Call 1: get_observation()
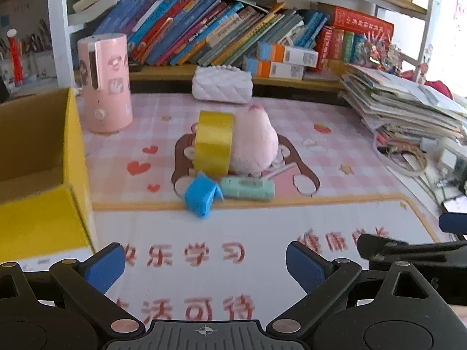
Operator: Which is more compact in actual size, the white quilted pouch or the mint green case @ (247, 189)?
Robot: the mint green case
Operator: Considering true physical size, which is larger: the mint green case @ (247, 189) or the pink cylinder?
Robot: the pink cylinder
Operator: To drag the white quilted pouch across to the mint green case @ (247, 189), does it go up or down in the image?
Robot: down
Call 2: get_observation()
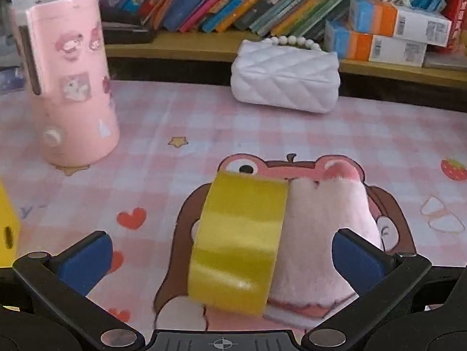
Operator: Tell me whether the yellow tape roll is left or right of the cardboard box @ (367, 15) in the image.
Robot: left
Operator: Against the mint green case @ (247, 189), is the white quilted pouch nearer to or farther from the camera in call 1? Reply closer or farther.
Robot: farther
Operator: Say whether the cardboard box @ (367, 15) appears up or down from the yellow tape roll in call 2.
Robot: up
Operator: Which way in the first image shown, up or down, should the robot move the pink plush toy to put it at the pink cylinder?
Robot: up
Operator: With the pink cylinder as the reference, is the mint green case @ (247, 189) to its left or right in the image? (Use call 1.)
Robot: right
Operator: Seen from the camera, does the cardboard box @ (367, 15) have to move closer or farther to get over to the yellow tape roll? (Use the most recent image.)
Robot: closer
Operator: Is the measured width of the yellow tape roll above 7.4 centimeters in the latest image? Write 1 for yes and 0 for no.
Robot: 0
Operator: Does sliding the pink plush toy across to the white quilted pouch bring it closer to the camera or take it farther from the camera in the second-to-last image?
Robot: farther
